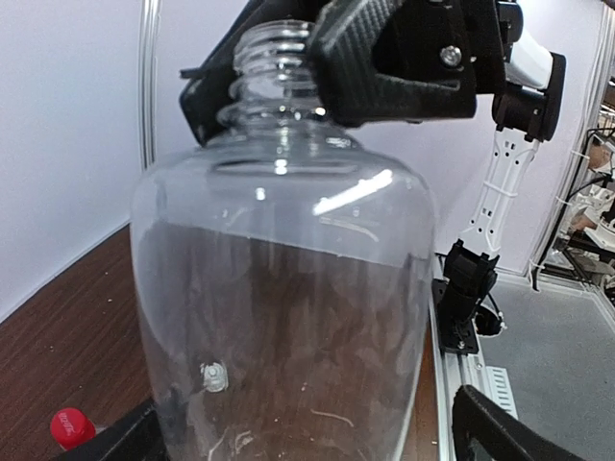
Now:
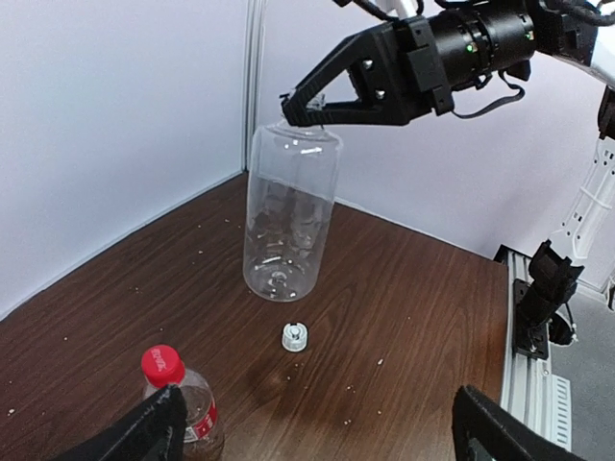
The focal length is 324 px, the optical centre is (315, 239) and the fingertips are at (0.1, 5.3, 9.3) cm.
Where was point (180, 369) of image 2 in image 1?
[90, 430]
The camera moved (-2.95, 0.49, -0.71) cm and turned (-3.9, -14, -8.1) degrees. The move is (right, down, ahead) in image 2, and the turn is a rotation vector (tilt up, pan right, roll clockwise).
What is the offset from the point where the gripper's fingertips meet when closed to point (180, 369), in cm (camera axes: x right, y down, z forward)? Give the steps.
Match in image 1: (90, 430)
Lens distortion: too large to triangulate
Depth ≈ 21.1 cm
Right of the camera ≈ -9.9 cm
Down from the camera ≈ 9.5 cm
Offset = (right, down, depth) - fingertips = (-9.9, 9.5, 21.1) - (0.1, 5.3, 9.3) = (-10.0, 4.2, 11.8) cm
If I closed now, would that point be between the fingertips? no
